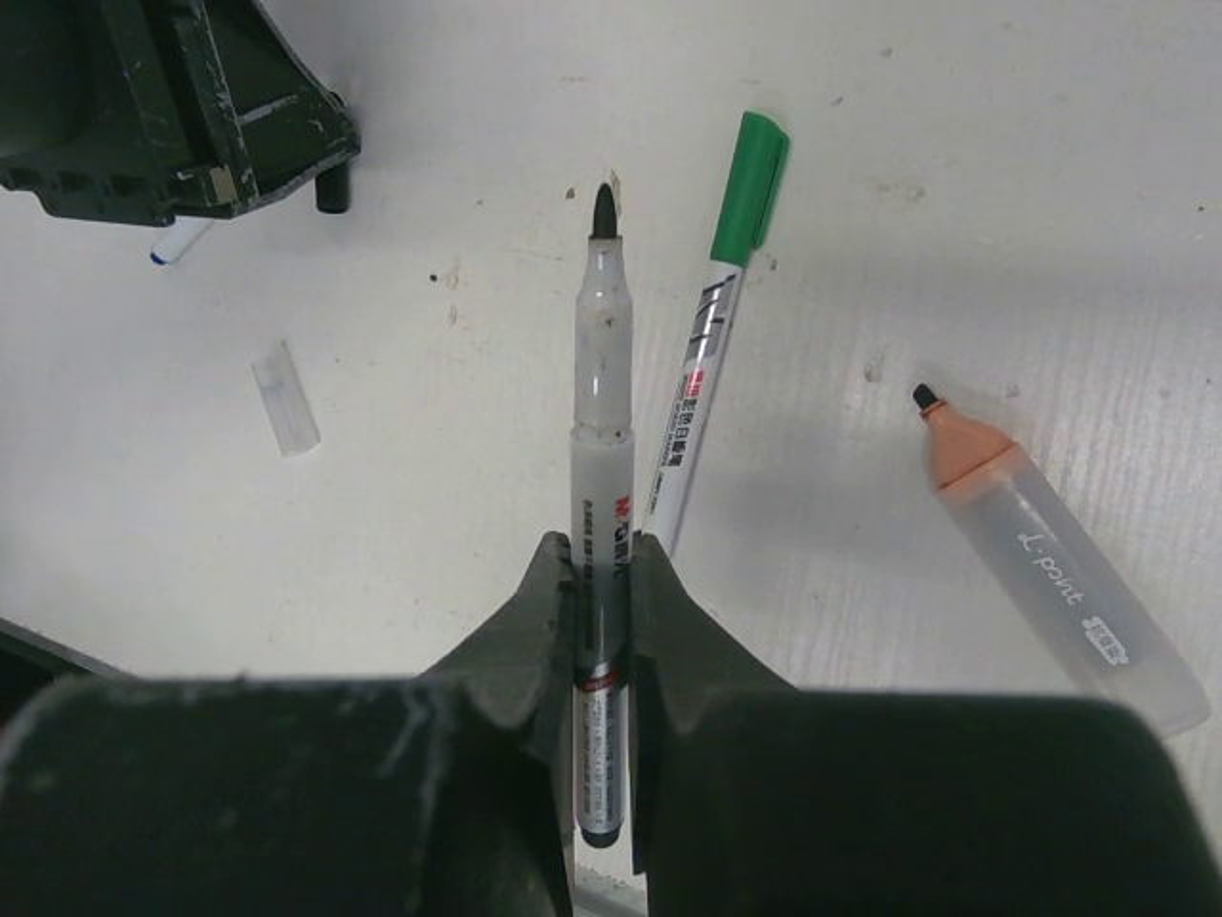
Q: What's the actual width across the green cap at column 760, row 151?
A: 1.5 centimetres.
Q: How far into the scene is the white pen at column 600, row 440, counting from the camera?
1) 5.9 centimetres 2) 20.4 centimetres 3) 3.2 centimetres 4) 11.0 centimetres
A: 4
Q: Please tell me how long the green cap at column 760, row 151 is.
1) 4.0 centimetres 2) 6.5 centimetres
A: 1
Q: If you measured straight from the green cap at column 760, row 151 to the white pen at column 600, row 440 with a ruler, what would you get?
1) 29.2 centimetres 2) 6.4 centimetres 3) 13.6 centimetres
A: 3
